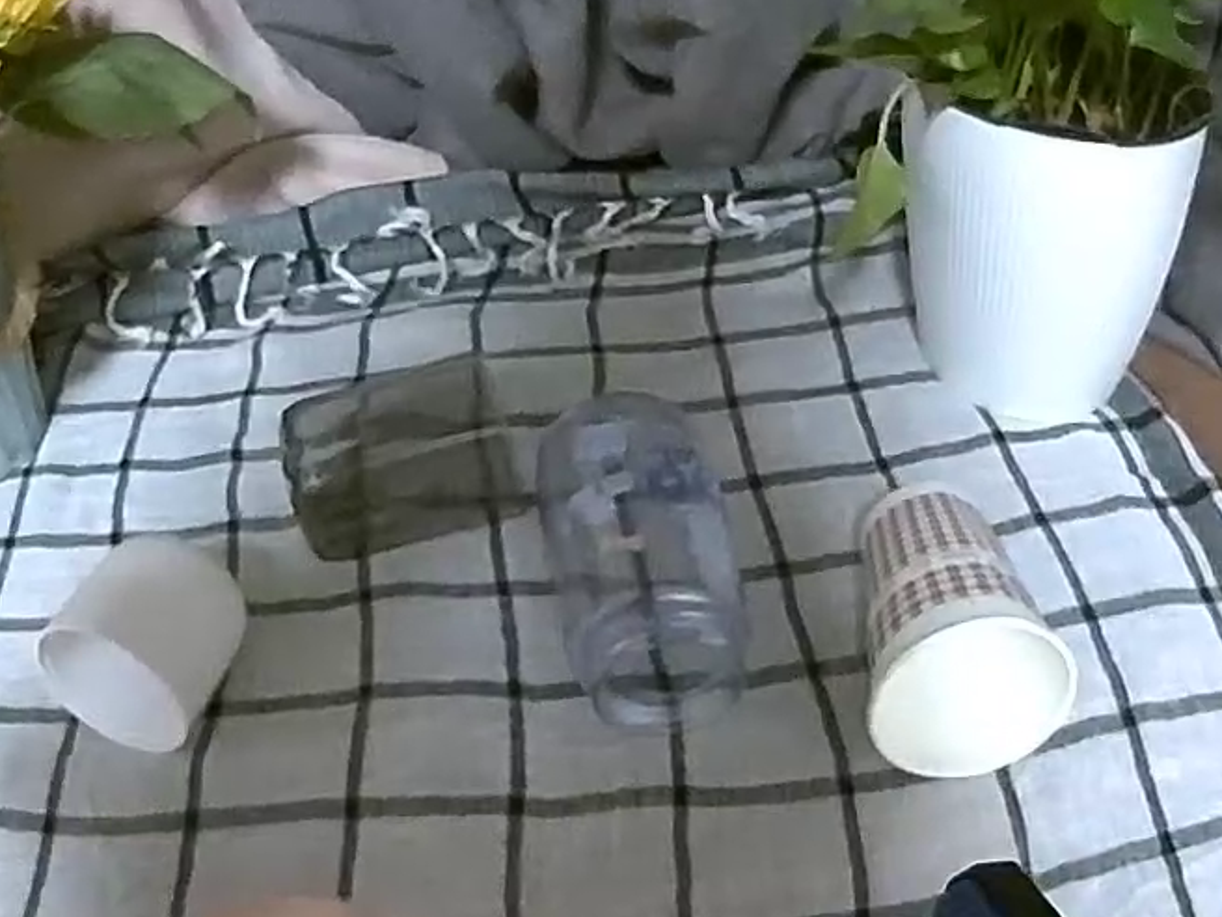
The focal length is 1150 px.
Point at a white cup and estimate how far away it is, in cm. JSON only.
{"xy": [144, 640], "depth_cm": 40.5}
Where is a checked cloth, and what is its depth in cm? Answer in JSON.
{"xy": [628, 906], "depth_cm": 36.4}
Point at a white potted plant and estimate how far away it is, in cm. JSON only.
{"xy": [1047, 273], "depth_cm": 42.9}
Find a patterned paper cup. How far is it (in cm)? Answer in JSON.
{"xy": [958, 636], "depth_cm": 34.0}
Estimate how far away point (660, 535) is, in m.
0.394
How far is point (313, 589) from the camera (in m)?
0.492
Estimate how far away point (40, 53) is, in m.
0.521
